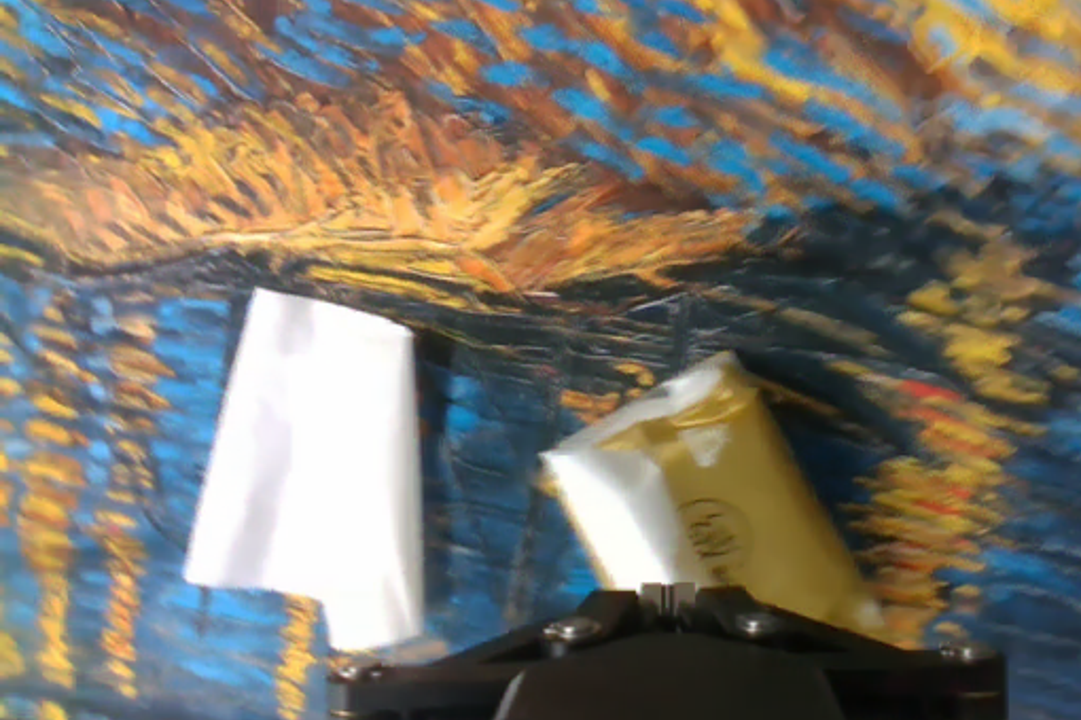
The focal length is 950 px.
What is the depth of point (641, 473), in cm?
34.8
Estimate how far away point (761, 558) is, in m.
0.355
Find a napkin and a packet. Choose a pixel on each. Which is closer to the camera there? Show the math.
Napkin: at (308, 502), depth ≈ 41.8 cm
Packet: at (694, 511), depth ≈ 35.1 cm
Comparison: 35.1 < 41.8
Answer: packet
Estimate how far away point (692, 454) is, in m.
0.353
